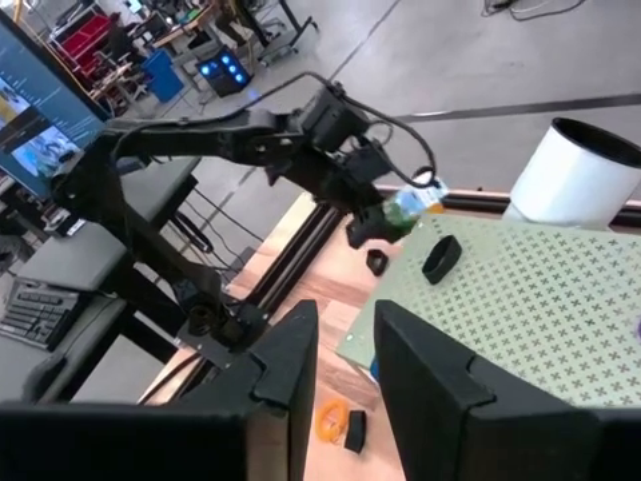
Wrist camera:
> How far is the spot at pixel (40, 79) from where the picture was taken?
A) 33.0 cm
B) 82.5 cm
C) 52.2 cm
B
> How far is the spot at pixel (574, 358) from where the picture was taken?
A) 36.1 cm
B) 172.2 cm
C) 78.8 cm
A
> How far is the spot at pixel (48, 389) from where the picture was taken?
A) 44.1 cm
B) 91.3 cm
B
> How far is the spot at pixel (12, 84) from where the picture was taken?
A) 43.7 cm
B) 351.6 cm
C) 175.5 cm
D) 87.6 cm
D
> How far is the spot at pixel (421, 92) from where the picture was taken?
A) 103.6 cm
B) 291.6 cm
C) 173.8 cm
B
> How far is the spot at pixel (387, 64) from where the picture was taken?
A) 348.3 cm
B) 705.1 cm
A
